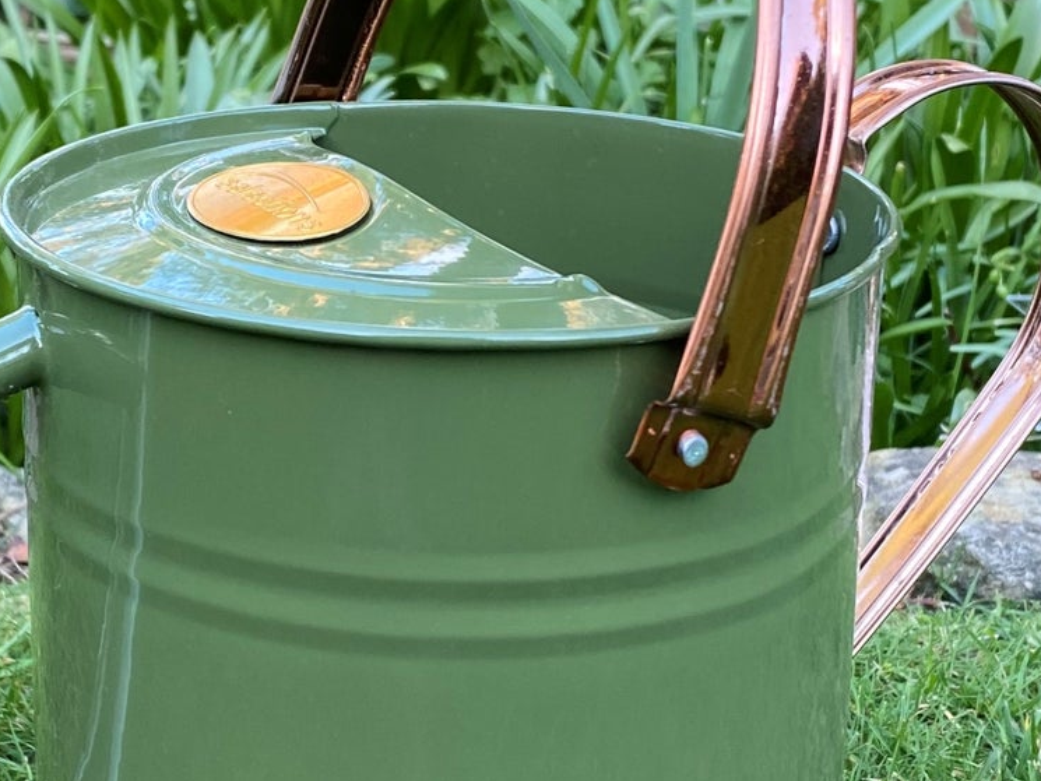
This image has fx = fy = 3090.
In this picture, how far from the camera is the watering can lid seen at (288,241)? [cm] The depth of the watering can lid seen at (288,241) is 72.0 centimetres.
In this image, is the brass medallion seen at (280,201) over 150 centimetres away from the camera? No.
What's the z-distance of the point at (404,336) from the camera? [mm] The range from the camera to the point at (404,336) is 664 millimetres.
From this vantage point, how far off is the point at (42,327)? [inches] In this image, the depth of the point at (42,327) is roughly 28.4 inches.
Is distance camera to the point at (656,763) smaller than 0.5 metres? No.
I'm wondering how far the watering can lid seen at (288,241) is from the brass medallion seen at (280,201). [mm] The segment joining the brass medallion seen at (280,201) and the watering can lid seen at (288,241) has a length of 18 millimetres.
